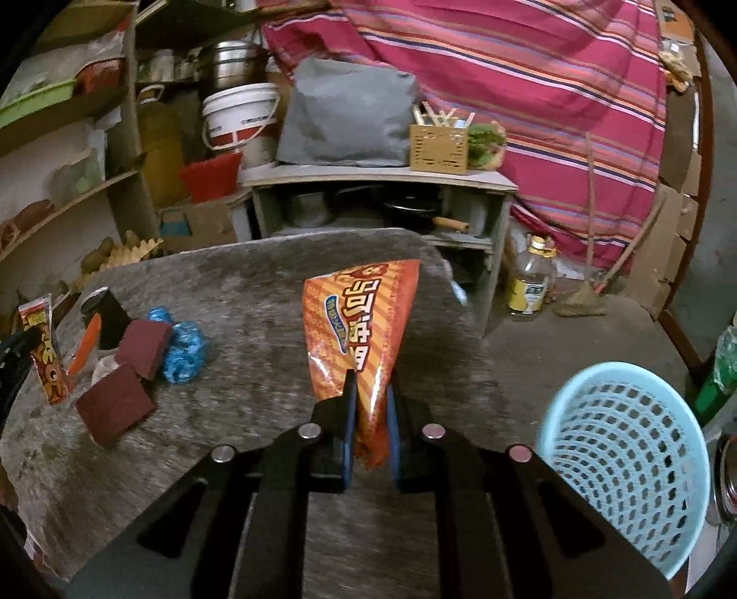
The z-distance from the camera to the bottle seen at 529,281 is 944 millimetres.
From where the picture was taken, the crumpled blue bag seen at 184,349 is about 237 millimetres away.
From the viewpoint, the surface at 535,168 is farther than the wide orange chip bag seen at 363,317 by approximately 797 millimetres.
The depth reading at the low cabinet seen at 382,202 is 809 millimetres.
